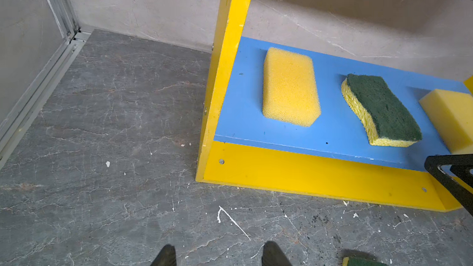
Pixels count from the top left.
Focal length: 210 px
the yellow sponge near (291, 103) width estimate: 0.074 meters
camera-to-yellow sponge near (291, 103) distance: 0.272 meters
